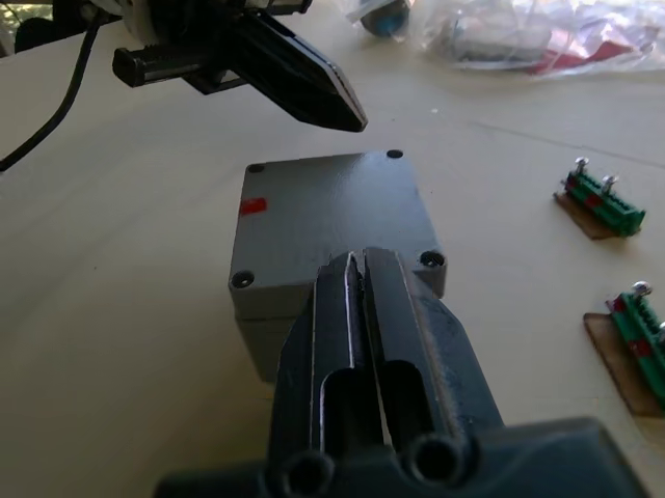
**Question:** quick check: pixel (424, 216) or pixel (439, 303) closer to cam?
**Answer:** Pixel (439, 303), I think.

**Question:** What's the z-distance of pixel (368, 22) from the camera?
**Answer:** It's about 451 mm away.

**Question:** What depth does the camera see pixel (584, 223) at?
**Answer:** Pixel (584, 223) sits about 231 mm away.

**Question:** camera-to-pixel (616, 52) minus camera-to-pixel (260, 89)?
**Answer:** The gap is 175 mm.

